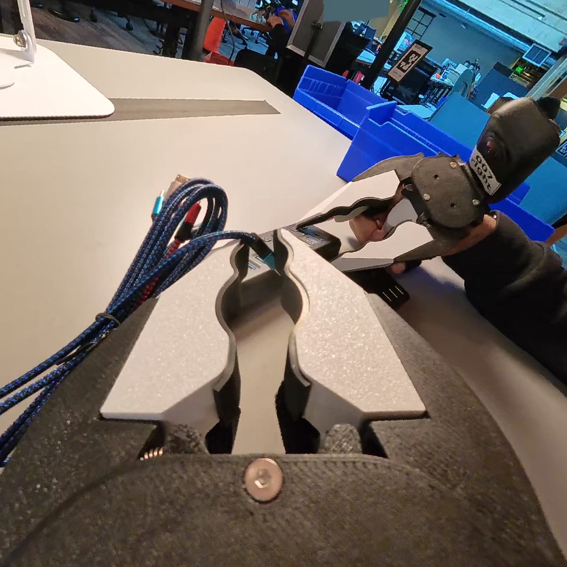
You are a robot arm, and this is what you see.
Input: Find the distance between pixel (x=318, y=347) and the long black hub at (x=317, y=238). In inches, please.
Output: 8.6 in
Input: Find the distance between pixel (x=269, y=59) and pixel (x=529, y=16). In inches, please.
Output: 214.0 in
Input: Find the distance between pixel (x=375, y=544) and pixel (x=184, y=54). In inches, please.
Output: 111.3 in
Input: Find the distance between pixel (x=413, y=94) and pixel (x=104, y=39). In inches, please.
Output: 154.0 in
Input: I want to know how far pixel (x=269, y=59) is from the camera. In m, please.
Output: 2.171 m
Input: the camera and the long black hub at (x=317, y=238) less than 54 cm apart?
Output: Yes
